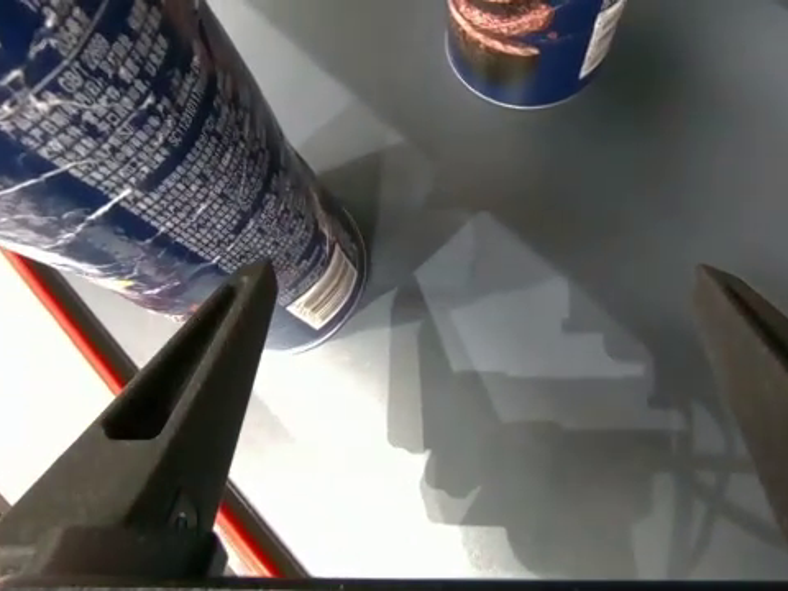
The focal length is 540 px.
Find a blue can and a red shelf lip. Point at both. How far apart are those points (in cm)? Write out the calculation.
Blue can: pixel (527, 46), depth ≈ 19.3 cm
Red shelf lip: pixel (261, 567), depth ≈ 18.7 cm
Offset in the image plane ≈ 20.6 cm
Depth offset = 19.3 − 18.7 = 0.6 cm
Straight-line distance = √(offset in the image plane² + depth offset²) = √(20.6² + 0.6²) = 20.6 cm
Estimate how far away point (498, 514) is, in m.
0.189
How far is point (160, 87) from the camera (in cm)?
8.2
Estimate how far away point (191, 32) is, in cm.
8.7
